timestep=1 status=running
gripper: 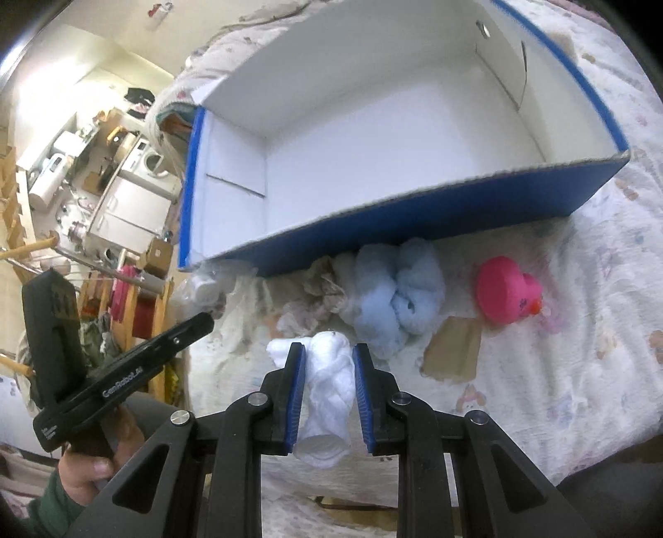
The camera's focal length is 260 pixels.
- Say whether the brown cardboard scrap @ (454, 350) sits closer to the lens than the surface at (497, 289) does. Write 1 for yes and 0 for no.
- 0
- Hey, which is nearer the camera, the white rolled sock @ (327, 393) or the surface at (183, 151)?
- the white rolled sock @ (327, 393)
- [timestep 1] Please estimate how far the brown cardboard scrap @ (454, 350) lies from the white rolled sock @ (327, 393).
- 10.9 centimeters
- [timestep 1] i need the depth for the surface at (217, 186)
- 25.2 centimeters
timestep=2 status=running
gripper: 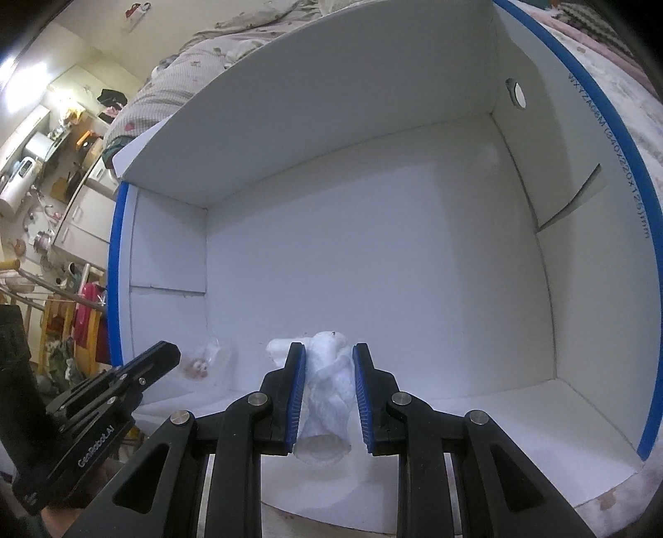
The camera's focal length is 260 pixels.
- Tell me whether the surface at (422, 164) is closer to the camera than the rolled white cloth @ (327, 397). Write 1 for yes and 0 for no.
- 0
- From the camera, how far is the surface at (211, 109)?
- 13.4 centimeters
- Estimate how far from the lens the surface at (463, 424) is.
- 6.3 centimeters
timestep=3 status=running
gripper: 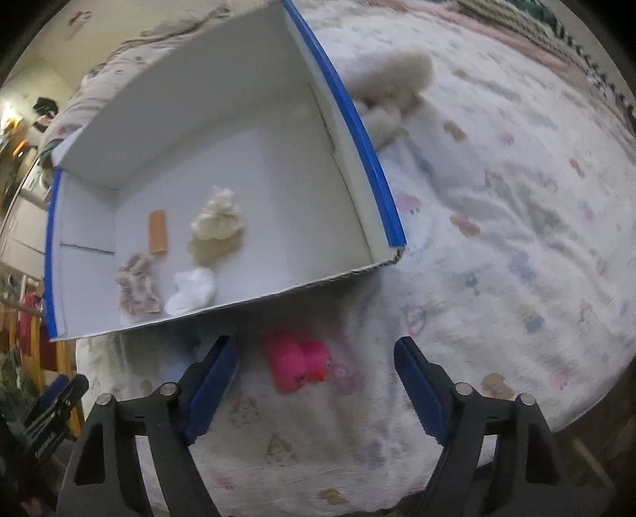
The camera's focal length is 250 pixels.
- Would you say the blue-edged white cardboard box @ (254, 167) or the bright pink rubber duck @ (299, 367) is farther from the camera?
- the blue-edged white cardboard box
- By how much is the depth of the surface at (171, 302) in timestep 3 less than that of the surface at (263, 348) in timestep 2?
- 5.7 centimeters
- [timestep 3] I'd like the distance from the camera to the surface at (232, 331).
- 19.3 centimeters
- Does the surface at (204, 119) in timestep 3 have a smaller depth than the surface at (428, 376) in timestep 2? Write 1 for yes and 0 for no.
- 0
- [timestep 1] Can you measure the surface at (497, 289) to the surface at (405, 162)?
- 14.6 centimeters
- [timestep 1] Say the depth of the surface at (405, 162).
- 21.3 centimeters
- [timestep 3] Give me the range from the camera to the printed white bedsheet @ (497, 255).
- 16.1 centimeters
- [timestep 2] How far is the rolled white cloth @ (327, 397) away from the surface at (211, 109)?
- 19.4 centimeters
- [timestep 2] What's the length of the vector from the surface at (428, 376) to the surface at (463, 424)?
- 10.0 centimeters
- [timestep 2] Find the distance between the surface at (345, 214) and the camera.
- 19.6 centimeters
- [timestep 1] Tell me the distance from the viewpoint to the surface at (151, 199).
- 213.9 centimeters
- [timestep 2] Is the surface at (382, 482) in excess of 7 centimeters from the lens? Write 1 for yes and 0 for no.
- 1
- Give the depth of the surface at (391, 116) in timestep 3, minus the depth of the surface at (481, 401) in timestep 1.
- 6.4 centimeters
